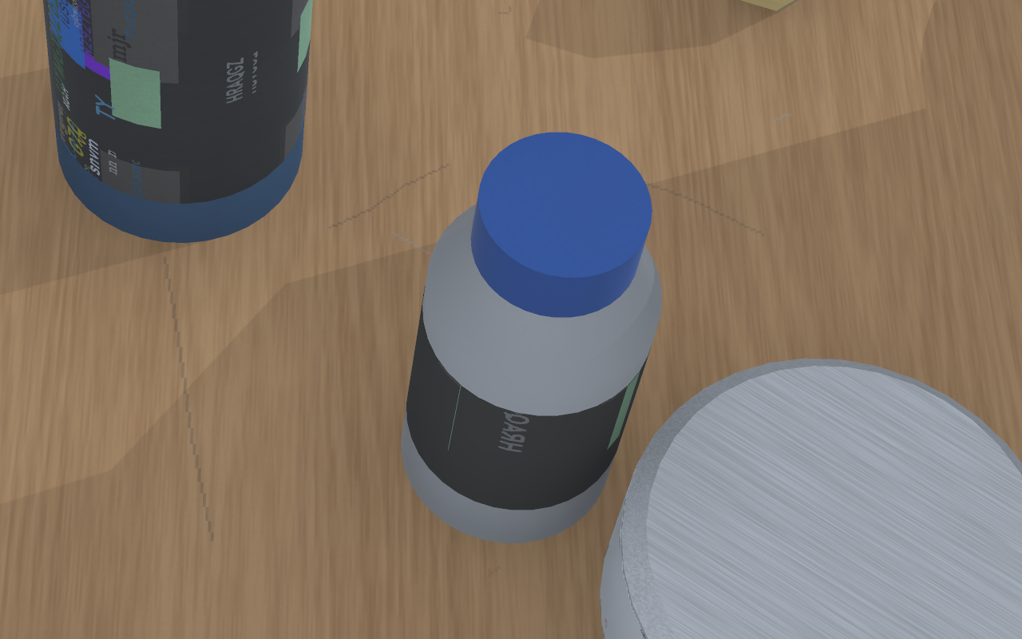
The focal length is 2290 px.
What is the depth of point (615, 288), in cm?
39.3
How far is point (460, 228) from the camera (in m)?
0.41
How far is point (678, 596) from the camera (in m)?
0.41
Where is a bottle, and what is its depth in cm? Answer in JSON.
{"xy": [532, 340], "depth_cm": 39.8}
